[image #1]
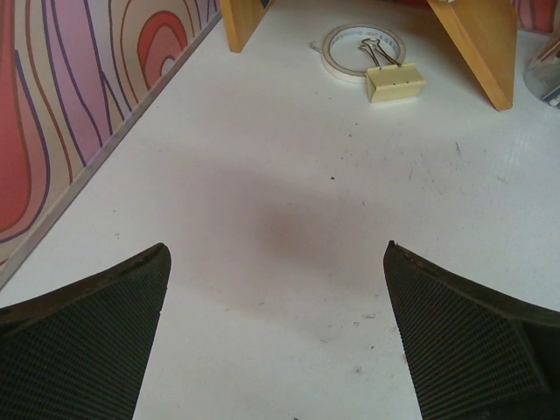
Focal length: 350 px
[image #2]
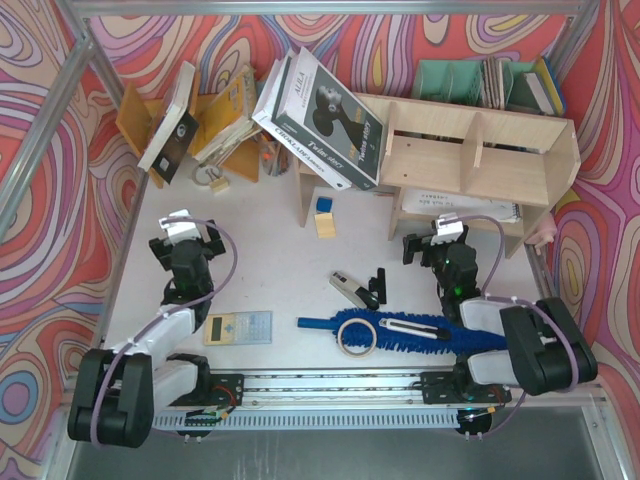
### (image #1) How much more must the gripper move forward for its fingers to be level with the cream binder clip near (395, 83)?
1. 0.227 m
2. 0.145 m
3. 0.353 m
1.

